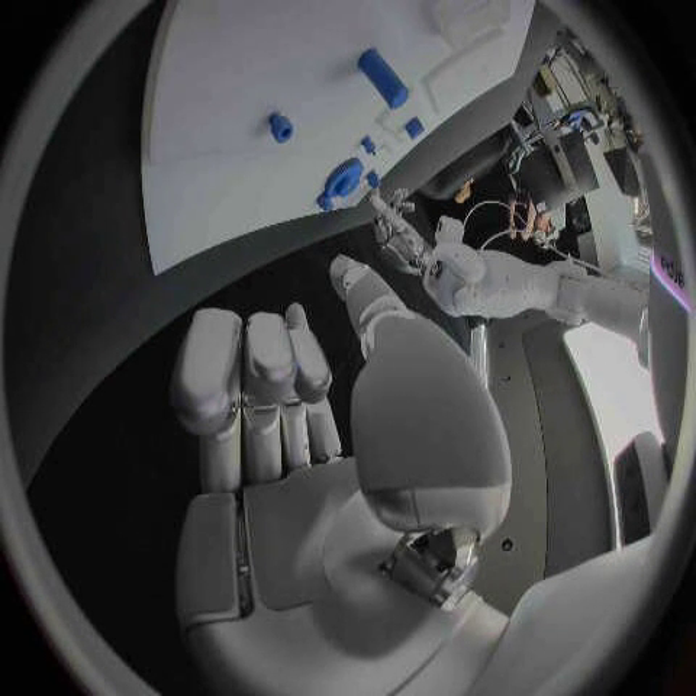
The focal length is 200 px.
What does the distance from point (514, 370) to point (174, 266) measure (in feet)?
7.966

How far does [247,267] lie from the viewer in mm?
301

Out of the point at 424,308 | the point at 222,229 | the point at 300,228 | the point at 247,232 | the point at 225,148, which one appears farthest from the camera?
the point at 424,308

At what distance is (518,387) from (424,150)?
198.4 centimetres

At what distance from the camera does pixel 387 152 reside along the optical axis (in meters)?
0.247

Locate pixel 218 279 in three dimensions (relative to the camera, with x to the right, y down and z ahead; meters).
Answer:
(-0.189, -0.082, 0.251)

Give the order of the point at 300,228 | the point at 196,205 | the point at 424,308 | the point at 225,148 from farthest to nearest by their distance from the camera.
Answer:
the point at 424,308, the point at 300,228, the point at 196,205, the point at 225,148

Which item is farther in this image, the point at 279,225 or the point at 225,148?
the point at 279,225

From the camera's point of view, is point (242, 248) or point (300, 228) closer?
point (242, 248)

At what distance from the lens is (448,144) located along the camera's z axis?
1.139 feet

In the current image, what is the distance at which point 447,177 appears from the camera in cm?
113.9

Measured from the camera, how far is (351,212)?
17.52 inches

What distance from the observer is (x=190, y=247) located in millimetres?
146

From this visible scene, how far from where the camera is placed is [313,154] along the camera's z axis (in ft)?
0.521

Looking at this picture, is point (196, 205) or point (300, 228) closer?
point (196, 205)

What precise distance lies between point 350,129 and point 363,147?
0.184 ft

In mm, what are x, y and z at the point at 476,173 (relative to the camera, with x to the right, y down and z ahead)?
(955, -1003, 1002)

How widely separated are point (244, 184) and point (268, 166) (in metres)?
0.025

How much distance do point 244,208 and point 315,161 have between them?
0.277 ft

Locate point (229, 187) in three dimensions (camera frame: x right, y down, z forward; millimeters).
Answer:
(-94, -105, 124)

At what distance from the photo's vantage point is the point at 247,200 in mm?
156

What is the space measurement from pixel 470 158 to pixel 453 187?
0.251m

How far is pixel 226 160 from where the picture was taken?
0.098 metres
